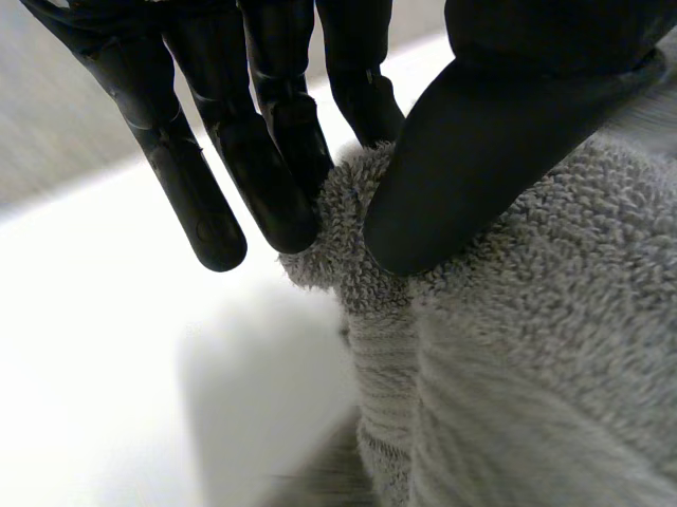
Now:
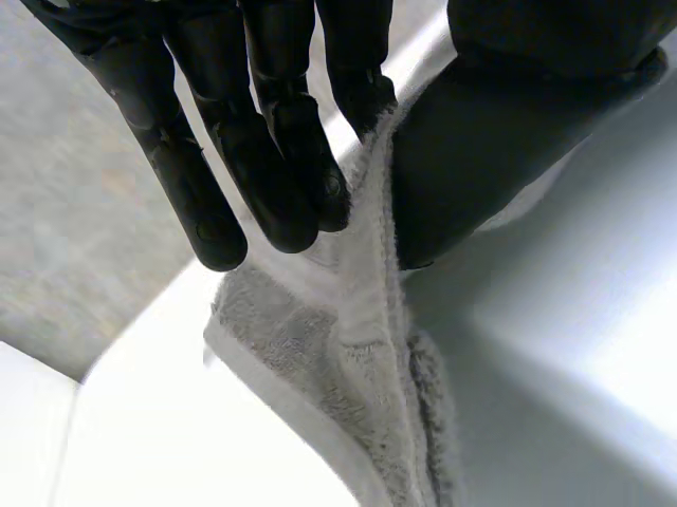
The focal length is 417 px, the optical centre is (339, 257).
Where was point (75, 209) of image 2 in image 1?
out of view
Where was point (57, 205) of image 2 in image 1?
out of view
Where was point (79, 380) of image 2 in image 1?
out of view
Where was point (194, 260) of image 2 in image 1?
[50, 194]
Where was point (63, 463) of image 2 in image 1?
out of view
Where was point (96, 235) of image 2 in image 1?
out of view
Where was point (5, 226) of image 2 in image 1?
out of view
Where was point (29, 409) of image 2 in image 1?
out of view
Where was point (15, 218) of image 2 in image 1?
out of view
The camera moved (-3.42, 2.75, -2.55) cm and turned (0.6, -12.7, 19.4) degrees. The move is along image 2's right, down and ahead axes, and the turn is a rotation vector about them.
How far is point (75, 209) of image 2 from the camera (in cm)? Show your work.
In image 1: out of view, so can't triangulate
Depth by eye ~ 55.7 cm
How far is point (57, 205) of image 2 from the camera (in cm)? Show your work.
In image 1: out of view, so can't triangulate
Depth by eye ~ 54.7 cm
